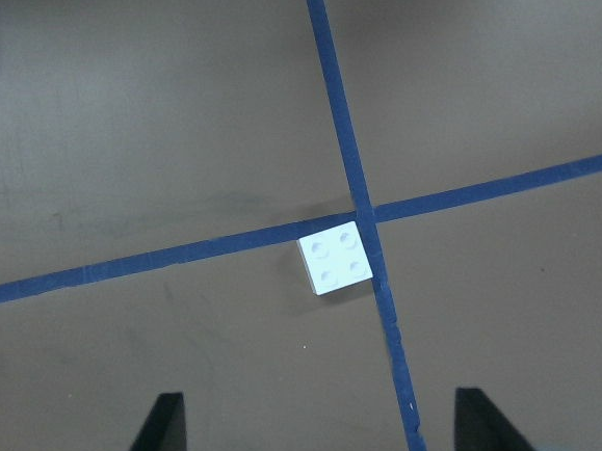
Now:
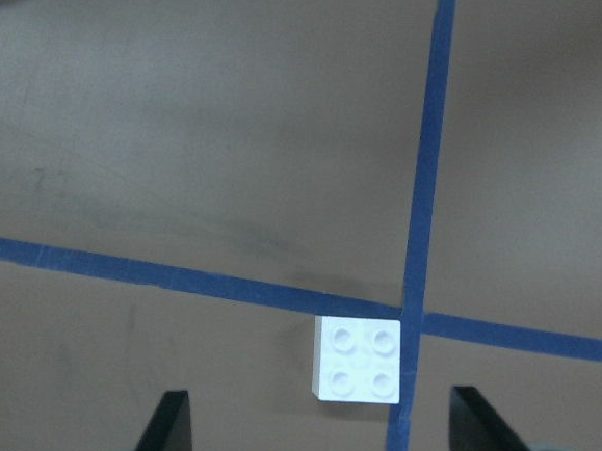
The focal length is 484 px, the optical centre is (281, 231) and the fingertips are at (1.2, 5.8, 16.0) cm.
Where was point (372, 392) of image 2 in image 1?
[352, 276]
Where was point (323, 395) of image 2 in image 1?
[320, 291]
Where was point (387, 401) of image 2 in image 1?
[364, 278]
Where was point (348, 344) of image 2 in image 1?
[323, 250]
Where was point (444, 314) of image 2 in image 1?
[388, 203]
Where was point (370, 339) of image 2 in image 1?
[337, 241]
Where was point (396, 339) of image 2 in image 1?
[355, 234]
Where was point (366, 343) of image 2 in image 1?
[335, 245]
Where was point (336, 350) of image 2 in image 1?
[316, 258]
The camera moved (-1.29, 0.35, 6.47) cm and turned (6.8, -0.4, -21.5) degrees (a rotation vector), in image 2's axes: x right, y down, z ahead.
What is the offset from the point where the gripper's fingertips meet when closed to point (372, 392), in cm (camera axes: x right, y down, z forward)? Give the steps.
Match in image 1: (352, 276)
Lens distortion: small
Without the rotation = (352, 276) rotated by (-6.8, 0.4, 21.5) degrees = (324, 358)
Shift in x = 324 - 372 = -48 px
Pixels from centre = 324 - 281 = 43 px
Depth = (focal length * move right - pixels from centre * move ahead) / shift = (484 * (-1.29) - 43 * 6.47) / (-48) = (-624.36 - 278.21) / (-48) = -902.57 / (-48) = 18.8 cm
Right of the camera = (x - centre x) * depth / focal length = (372 - 281) * 18.8 / 484 = 3.5 cm
Down from the camera = (y - centre y) * depth / focal length = (392 - 231) * 18.8 / 484 = 6.3 cm
From the fingertips = (right, down, depth) - fingertips = (3.5, 6.3, 18.8) - (1.2, 5.8, 16.0) = (2.3, 0.5, 2.8) cm
Between the fingers? no
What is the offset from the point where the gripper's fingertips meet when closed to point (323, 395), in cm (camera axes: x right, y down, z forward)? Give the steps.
Match in image 1: (320, 291)
Lens distortion: small
Without the rotation = (320, 291) rotated by (-6.8, 0.4, 21.5) degrees = (288, 360)
Shift in x = 288 - 323 = -35 px
Pixels from centre = 288 - 281 = 7 px
Depth = (focal length * move right - pixels from centre * move ahead) / shift = (484 * (-1.29) - 7 * 6.47) / (-35) = (-624.36 - 45.29) / (-35) = -669.65 / (-35) = 19.1 cm
Right of the camera = (x - centre x) * depth / focal length = (323 - 281) * 19.1 / 484 = 1.7 cm
Down from the camera = (y - centre y) * depth / focal length = (395 - 231) * 19.1 / 484 = 6.5 cm
From the fingertips = (right, down, depth) - fingertips = (1.7, 6.5, 19.1) - (1.2, 5.8, 16.0) = (0.5, 0.7, 3.1) cm
Between the fingers? no
